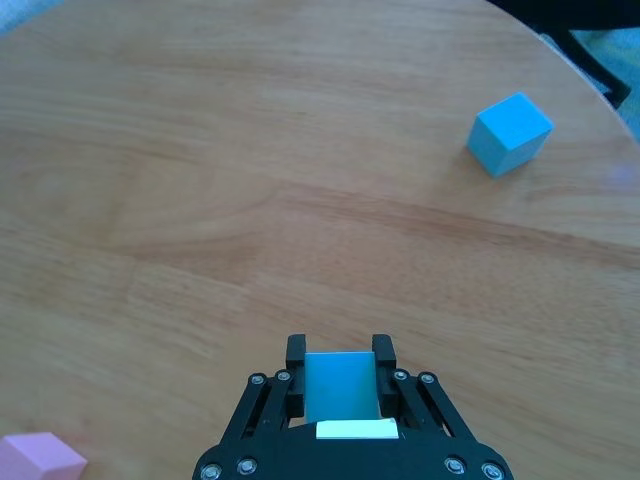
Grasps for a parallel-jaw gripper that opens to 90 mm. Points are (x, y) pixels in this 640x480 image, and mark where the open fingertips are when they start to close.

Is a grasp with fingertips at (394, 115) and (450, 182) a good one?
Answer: No

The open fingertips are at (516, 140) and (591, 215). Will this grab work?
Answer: No

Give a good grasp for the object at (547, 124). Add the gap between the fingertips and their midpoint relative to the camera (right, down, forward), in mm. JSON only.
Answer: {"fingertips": [[465, 115], [531, 184]], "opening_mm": 61, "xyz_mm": [112, -59, 241]}

